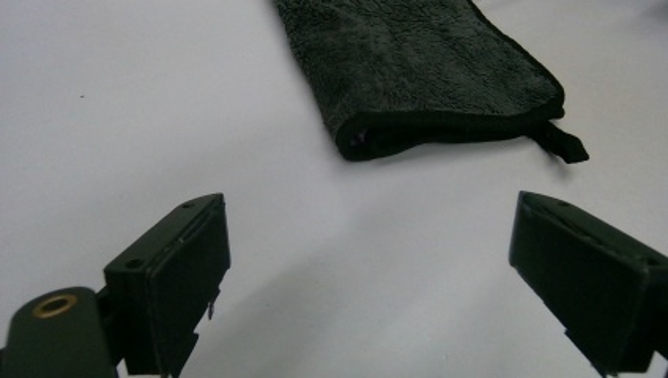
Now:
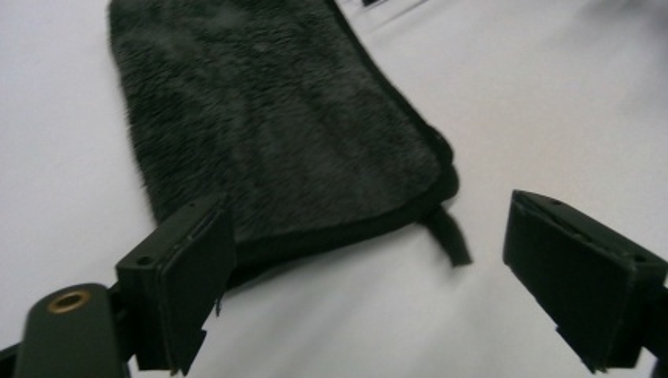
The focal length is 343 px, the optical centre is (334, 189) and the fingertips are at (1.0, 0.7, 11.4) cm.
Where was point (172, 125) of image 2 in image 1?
[332, 32]
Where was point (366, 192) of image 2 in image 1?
[496, 99]
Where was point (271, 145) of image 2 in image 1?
[415, 57]
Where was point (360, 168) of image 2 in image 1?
[488, 82]
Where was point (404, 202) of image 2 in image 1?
[528, 109]
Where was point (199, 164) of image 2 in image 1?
[362, 59]
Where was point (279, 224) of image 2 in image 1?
[437, 105]
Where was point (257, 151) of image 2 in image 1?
[405, 59]
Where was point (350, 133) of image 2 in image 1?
[477, 58]
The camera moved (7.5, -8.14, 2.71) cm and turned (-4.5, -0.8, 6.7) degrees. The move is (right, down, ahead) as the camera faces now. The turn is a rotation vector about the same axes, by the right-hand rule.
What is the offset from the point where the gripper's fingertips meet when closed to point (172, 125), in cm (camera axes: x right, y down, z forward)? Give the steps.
Match in image 1: (332, 32)
Lens distortion: small
With the camera's turn undone = (332, 32) rotated by (4.5, 0.8, -6.7) degrees = (316, -1)
Disparity in x = 316 − 172 = 144 px
Pixels from centre = 316 − 334 = -18 px
Depth = (focal length × move right − pixels from centre × move ahead) ÷ disparity = (343 × 7.5 − (-18) × 2.71) ÷ 144 = (2572.5 − (-48.78)) ÷ 144 = 2621.28 ÷ 144 = 18.2 cm
Right of the camera = (x − centre x) × depth ÷ focal length = (172 − 334) × 18.2 ÷ 343 = -8.6 cm
Down from the camera = (y − centre y) × depth ÷ focal length = (125 − 189) × 18.2 ÷ 343 = -3.4 cm
Offset = (right, down, depth) − fingertips = (-8.6, -3.4, 18.2) − (1.0, 0.7, 11.4) = (-9.6, -4.1, 6.8) cm
Is that point where the fingertips would close? no
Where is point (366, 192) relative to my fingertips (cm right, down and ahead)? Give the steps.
Match in image 1: (496, 99)
Lens distortion: small
With the camera's turn undone = (496, 99) rotated by (4.5, 0.8, -6.7) degrees = (493, 49)
Disparity in y = 49 − 192 = -143 px
Pixels from centre = 49 − 189 = -140 px
Depth = (focal length × move down − pixels from centre × move ahead) ÷ disparity = (343 × (-8.14) − (-140) × 2.71) ÷ (-143) = (-2792.02 − (-379.4)) ÷ (-143) = -2412.62 ÷ (-143) = 16.9 cm
Right of the camera = (x − centre x) × depth ÷ focal length = (366 − 334) × 16.9 ÷ 343 = 1.6 cm
Down from the camera = (y − centre y) × depth ÷ focal length = (192 − 189) × 16.9 ÷ 343 = 0.1 cm
Offset = (right, down, depth) − fingertips = (1.6, 0.1, 16.9) − (1.0, 0.7, 11.4) = (0.6, -0.6, 5.5) cm
Is that point where the fingertips would close? no
